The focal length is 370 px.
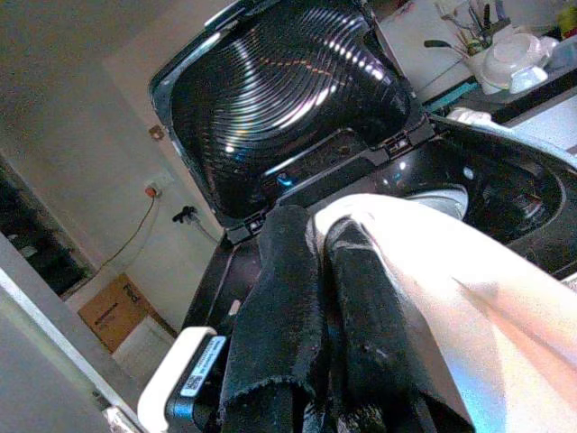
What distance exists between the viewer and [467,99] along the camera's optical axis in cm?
100.1

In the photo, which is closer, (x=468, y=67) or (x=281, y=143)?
(x=281, y=143)

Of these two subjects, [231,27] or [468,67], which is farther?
[468,67]

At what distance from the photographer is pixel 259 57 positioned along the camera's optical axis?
666 millimetres

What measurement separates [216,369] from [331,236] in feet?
0.27

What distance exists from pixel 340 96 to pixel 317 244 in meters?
0.64

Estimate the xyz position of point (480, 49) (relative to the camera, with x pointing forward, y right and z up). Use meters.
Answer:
(1.159, 0.615, 0.519)

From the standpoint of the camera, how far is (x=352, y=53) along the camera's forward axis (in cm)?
64.5

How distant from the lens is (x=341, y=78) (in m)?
0.67

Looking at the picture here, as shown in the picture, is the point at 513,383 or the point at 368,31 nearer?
the point at 513,383

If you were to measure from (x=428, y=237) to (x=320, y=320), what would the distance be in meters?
0.05

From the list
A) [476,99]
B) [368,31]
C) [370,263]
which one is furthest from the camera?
[476,99]

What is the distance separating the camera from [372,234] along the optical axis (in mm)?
92

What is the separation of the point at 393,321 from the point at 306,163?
2.176ft

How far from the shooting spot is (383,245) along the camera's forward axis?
0.310 feet

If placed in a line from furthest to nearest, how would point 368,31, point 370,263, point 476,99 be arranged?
point 476,99
point 368,31
point 370,263

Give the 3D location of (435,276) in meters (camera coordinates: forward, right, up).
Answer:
(0.091, 0.037, -0.016)

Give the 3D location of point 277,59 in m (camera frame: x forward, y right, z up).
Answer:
(0.669, -0.019, 0.278)

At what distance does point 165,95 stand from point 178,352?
25.45 inches

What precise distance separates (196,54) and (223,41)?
0.186 ft

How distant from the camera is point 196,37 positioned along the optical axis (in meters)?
0.67

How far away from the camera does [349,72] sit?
0.65m

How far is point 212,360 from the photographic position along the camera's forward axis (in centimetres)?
13.6
